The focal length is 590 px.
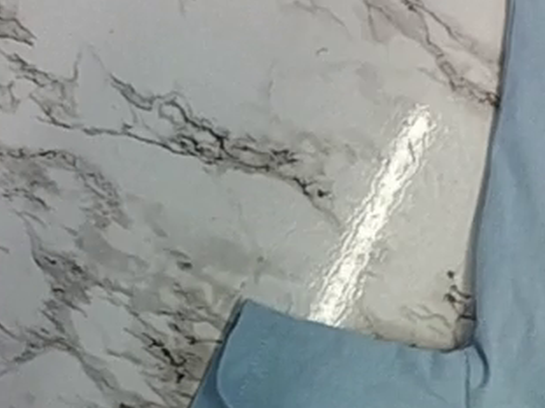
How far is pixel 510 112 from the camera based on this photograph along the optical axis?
0.841 ft

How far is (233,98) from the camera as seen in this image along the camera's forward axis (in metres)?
0.241

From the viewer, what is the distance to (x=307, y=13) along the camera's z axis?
0.251 metres

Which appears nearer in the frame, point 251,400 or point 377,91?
point 251,400

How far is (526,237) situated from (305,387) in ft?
0.389

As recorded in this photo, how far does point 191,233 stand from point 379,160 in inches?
3.29

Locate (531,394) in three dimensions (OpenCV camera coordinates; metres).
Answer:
(0.116, 0.085, 0.238)

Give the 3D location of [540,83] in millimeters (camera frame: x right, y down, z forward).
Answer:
(128, -60, 261)

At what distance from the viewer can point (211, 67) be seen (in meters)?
0.242

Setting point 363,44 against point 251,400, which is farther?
point 363,44

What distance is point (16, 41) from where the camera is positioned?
232mm

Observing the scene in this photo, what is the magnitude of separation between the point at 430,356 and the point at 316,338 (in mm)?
50

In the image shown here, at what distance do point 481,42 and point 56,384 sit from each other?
23.9 centimetres

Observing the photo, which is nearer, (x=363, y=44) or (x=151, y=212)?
(x=151, y=212)

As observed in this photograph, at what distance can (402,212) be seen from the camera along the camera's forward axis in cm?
24.4

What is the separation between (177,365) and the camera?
0.733 ft

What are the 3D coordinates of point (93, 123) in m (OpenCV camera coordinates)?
(-0.073, -0.033, 0.232)

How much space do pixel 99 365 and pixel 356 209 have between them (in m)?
0.121

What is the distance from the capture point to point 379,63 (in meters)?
0.252

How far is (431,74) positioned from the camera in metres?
0.255

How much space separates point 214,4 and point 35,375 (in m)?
0.170
